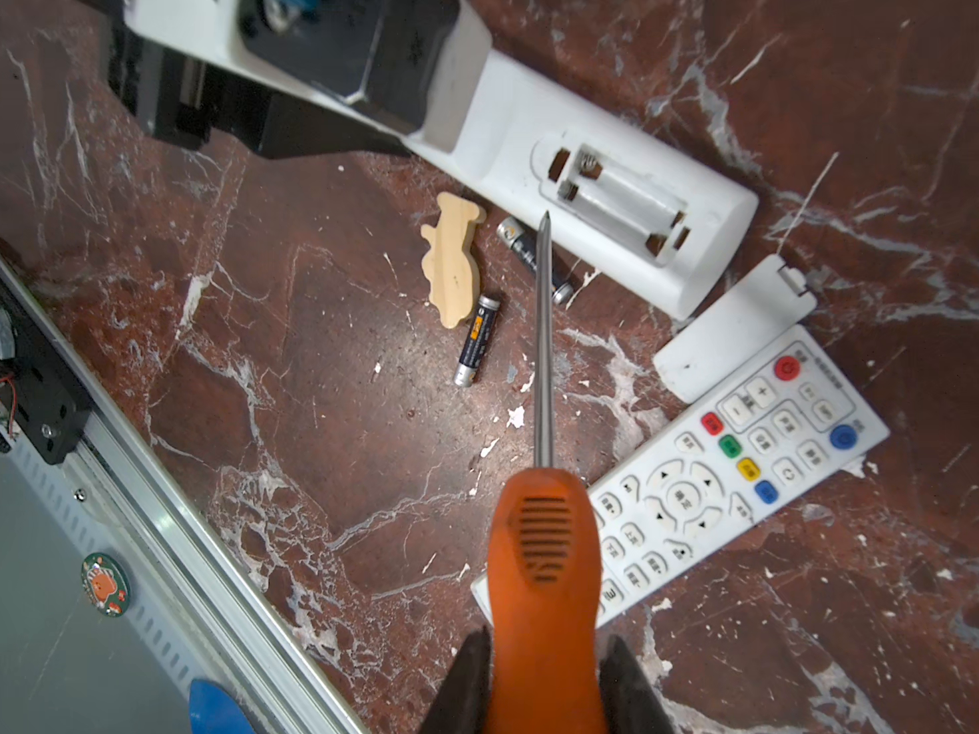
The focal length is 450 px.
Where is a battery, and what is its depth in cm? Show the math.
Location: (486, 306)
Opposite edges: (462, 387), (491, 298)
Size in the image = sqrt((491 - 462)**2 + (387 - 298)**2) = 94 px
True size ~ 4.2 cm
Distance = focal length * true size / size in the image = 450 * 4.2 / 94 = 20.1 cm
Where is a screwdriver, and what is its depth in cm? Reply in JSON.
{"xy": [544, 733], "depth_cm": 6.8}
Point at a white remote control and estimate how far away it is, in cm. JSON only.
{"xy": [784, 422], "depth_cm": 16.8}
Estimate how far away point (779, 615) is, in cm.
19.7
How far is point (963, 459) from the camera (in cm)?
16.7
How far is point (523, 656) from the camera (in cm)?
7.4
